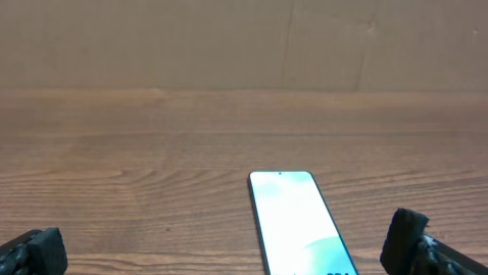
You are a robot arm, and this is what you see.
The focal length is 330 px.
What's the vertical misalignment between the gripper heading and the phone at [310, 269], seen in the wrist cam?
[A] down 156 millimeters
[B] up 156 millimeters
A
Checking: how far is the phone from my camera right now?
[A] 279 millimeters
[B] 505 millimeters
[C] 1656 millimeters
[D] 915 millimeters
A
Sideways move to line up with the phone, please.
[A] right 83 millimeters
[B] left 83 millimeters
A
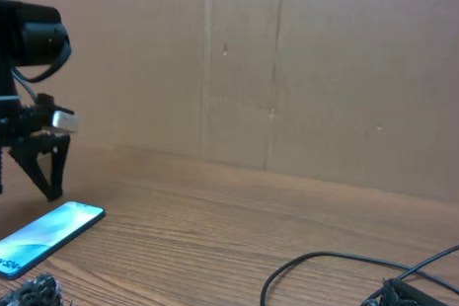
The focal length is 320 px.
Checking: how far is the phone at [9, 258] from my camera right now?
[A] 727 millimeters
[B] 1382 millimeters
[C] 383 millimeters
C
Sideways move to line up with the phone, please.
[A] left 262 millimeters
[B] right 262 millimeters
A
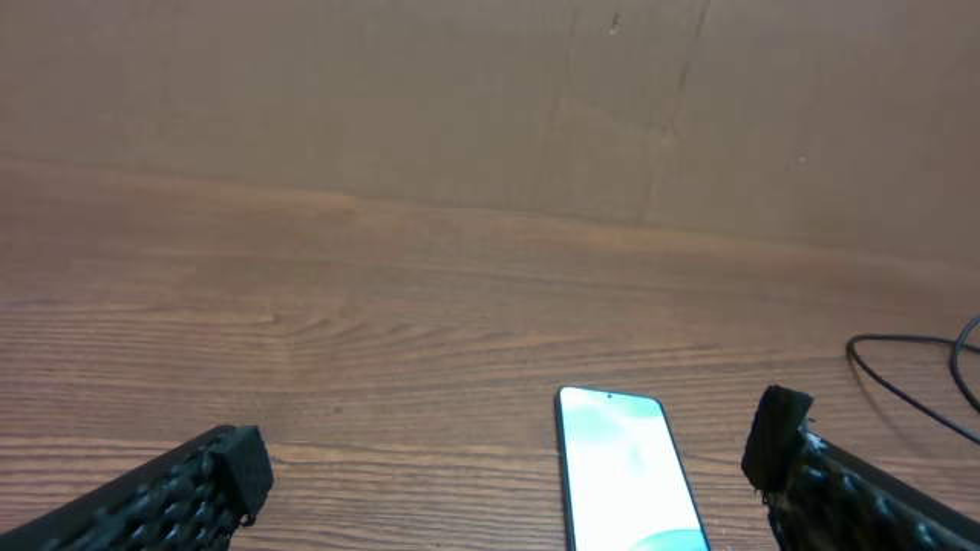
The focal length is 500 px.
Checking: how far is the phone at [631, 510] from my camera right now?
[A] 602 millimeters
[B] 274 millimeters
B
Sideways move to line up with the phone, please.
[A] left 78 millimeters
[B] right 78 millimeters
B
